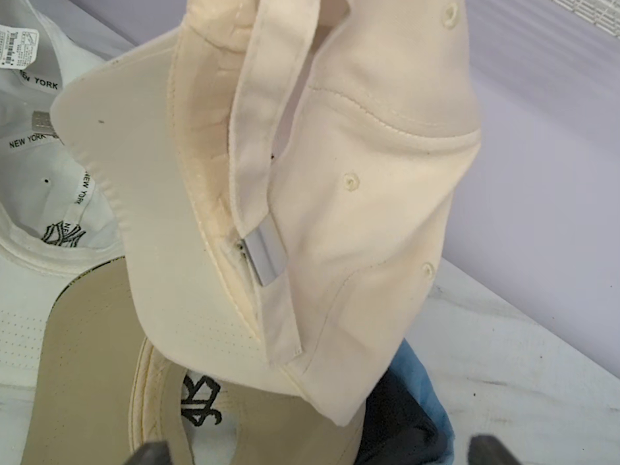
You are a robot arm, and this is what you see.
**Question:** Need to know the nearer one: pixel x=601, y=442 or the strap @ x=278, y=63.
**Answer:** the strap @ x=278, y=63

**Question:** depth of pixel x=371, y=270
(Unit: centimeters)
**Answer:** 20.7 cm

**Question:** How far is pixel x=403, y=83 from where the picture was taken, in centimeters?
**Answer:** 17.2 cm

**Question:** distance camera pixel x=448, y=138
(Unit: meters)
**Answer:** 0.193 m

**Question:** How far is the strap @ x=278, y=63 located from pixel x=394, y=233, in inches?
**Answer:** 4.2 in

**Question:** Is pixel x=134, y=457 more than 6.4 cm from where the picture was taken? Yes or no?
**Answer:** yes

